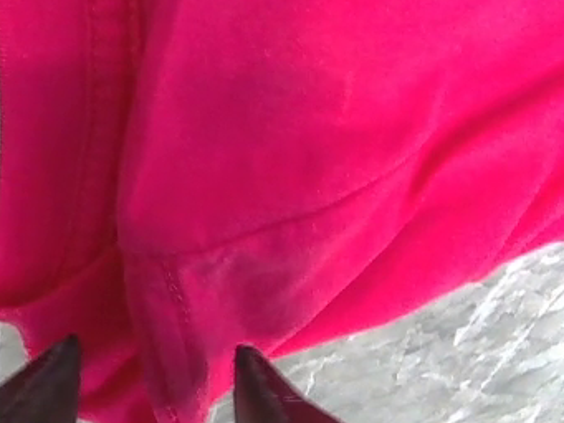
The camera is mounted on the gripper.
- Along the viewing direction, how far away is the spot at pixel column 179, row 204, in mm? A rough figure will do. Spell it out.
- One hundred forty-one millimetres.
- Is distance camera to the spot at pixel column 525, row 230 smaller than 320 millimetres?
- Yep.
- Distance of the spot at pixel column 291, row 73 from the lens, in mm? A rough figure will do. Spell it out.
- One hundred forty-two millimetres.
- At what distance from the camera does the spot at pixel column 103, row 81 appear, in mm? A rough figure will do. Spell it out.
- One hundred thirty-three millimetres.
- From where this photo was taken, how far away is the spot at pixel column 268, row 35, in mm? A rough figure will do. Spell it out.
- One hundred thirty-six millimetres.
